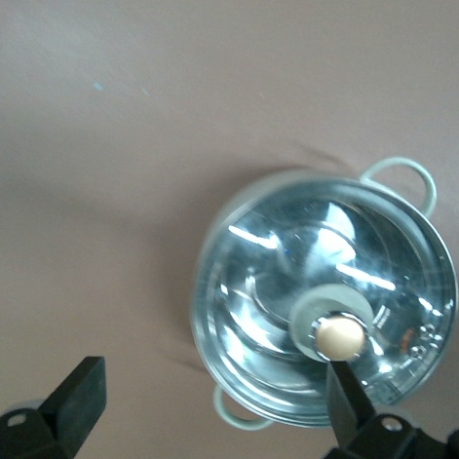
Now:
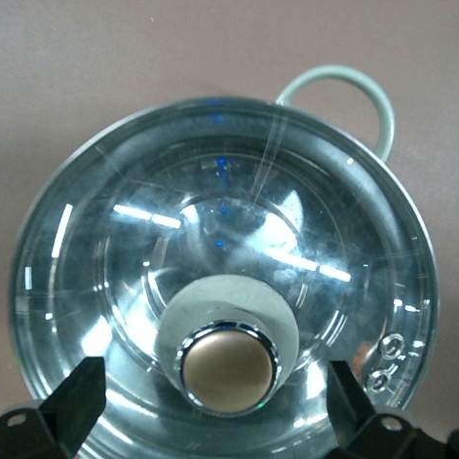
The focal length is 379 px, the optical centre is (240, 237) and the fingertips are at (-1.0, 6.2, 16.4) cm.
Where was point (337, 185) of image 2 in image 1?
[392, 226]
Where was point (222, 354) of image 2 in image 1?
[337, 329]
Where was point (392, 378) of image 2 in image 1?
[425, 352]
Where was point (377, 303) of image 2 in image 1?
[416, 305]
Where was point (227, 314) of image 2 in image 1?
[339, 308]
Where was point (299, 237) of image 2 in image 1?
[359, 255]
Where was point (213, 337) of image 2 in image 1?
[334, 320]
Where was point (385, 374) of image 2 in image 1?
[421, 348]
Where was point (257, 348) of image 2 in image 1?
[357, 327]
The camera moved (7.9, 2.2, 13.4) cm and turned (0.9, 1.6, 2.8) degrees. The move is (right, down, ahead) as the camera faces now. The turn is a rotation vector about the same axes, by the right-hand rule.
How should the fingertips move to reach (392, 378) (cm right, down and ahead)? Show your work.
Same point in image 1: (425, 352)
Lens distortion: small
Corrected for the turn = (425, 352) rotated by (-0.9, -1.6, -2.8) degrees = (418, 348)
Parallax in y = 348 - 378 = -30 px
Pixels from centre = 348 - 237 = 111 px
Depth = (focal length * move down - pixels from centre * move ahead) / parallax = (379 * 2.2 - 111 * 13.4) / (-30) = (833.8 - 1487.4) / (-30) = -653.6 / (-30) = 21.8 cm
Right of the camera ~ 8.8 cm
Down from the camera ~ 8.3 cm
From the fingertips = (right, down, depth) - fingertips = (8.8, 8.3, 21.8) - (-1.0, 6.2, 16.4) = (9.8, 2.1, 5.4) cm
If I closed now, would that point be between the fingertips? no
